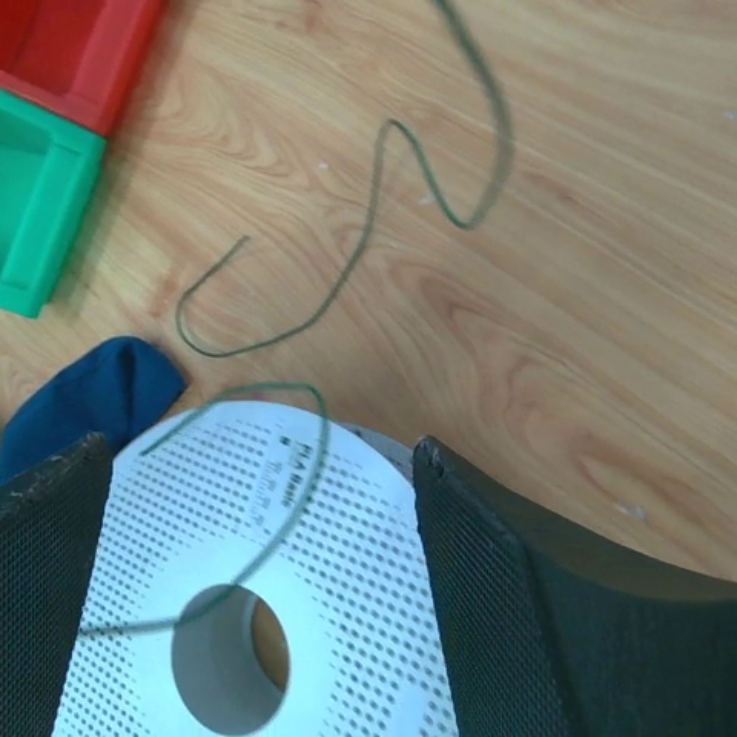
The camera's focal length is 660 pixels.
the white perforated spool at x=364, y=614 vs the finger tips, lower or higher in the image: Lower.
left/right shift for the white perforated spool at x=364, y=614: 3.3 cm right.
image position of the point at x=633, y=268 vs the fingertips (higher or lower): Higher.
